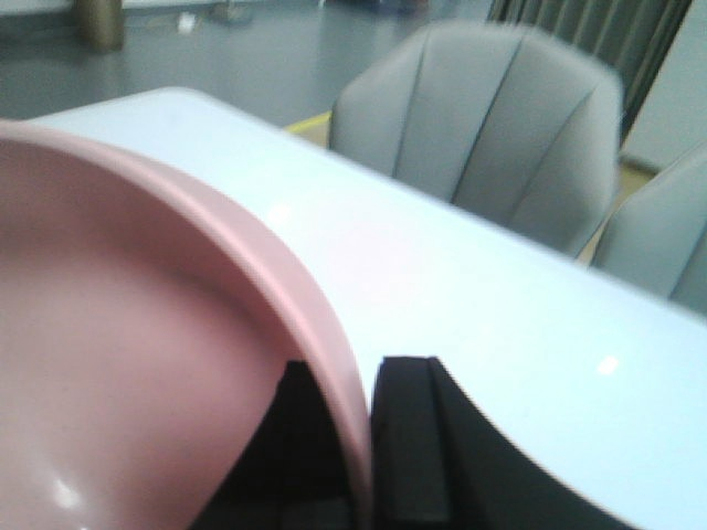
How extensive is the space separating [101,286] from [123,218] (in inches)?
0.97

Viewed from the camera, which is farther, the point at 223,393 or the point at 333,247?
the point at 333,247

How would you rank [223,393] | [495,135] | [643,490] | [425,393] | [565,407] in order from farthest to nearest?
1. [495,135]
2. [565,407]
3. [643,490]
4. [223,393]
5. [425,393]

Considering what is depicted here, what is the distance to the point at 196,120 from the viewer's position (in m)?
0.805

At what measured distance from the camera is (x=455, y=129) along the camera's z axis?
97.0 centimetres

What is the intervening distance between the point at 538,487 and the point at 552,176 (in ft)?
2.741

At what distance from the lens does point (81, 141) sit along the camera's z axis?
91 millimetres

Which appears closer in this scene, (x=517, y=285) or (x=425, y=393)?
(x=425, y=393)

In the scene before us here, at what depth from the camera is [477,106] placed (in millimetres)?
952

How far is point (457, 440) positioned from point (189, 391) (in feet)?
0.273

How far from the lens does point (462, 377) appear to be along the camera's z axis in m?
0.475

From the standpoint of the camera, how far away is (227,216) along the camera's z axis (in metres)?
0.094

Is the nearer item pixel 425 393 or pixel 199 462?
pixel 425 393

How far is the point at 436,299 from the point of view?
0.556 m

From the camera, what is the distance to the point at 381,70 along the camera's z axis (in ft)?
3.095

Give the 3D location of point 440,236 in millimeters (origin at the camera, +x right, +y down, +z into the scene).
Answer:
(108, -19, 653)

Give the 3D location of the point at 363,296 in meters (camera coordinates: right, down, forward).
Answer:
(0.014, 0.044, 0.541)

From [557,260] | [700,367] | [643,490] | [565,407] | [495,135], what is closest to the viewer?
[643,490]

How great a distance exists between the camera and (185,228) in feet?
0.396

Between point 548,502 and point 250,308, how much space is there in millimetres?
81

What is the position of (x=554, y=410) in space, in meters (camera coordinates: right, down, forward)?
(0.172, 0.133, 0.462)
